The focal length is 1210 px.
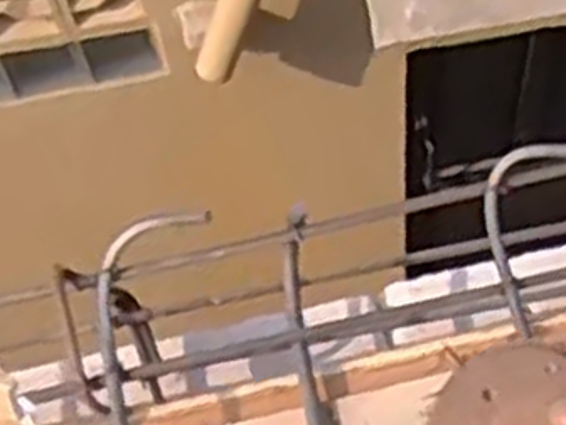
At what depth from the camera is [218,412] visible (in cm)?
60.2

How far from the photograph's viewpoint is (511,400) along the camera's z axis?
41.1 cm

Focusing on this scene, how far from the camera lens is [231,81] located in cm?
276.1

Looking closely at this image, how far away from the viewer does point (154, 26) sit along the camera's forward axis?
2697mm

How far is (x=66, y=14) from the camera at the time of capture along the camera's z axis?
2.632 m

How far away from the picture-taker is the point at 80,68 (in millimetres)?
2811

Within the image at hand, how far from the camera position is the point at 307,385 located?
1.942ft
